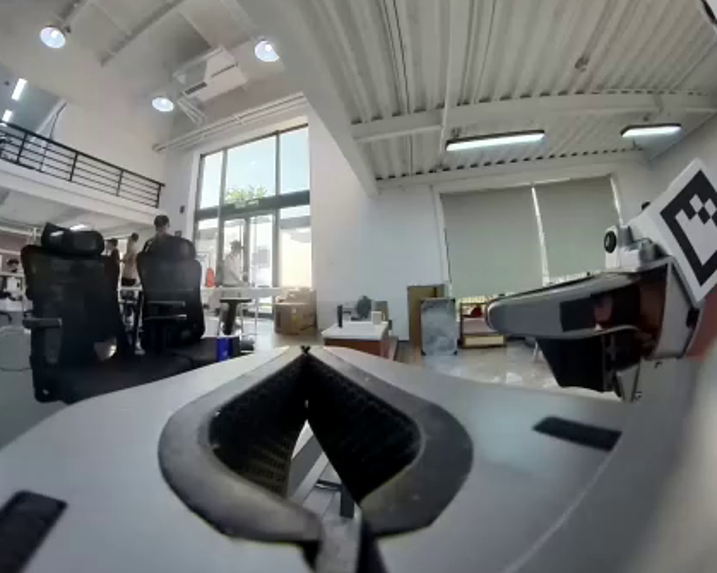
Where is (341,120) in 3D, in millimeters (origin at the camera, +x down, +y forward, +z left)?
(-1618, 2203, 113)

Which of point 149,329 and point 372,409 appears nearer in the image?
point 372,409

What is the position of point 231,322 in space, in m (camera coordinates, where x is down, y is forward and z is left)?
(0.273, 1.637, 0.837)

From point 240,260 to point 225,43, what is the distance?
4716mm

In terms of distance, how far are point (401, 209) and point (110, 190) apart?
635.1 centimetres

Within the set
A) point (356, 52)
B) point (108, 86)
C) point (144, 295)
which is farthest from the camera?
point (108, 86)

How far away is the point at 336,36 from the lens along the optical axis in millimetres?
1369

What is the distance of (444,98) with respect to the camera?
227.4 centimetres

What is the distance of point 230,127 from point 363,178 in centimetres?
382.6

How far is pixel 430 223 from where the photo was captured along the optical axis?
4.547m

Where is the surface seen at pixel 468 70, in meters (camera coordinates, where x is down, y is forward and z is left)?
(-1.866, 1.829, -1.120)

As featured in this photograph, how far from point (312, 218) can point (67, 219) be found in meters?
5.368

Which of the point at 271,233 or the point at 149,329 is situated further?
the point at 271,233

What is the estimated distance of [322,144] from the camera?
4669 millimetres

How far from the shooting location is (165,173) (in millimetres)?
5175

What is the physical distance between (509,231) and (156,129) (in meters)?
8.523

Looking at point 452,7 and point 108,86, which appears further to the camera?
point 108,86

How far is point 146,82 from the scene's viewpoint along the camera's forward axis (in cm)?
357.4

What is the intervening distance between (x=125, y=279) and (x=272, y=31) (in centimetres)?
489.7

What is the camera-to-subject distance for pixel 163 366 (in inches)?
33.41

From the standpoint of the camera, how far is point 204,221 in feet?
17.794

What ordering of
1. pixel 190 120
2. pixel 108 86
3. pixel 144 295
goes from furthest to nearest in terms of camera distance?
pixel 190 120
pixel 108 86
pixel 144 295

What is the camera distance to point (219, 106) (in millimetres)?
4633
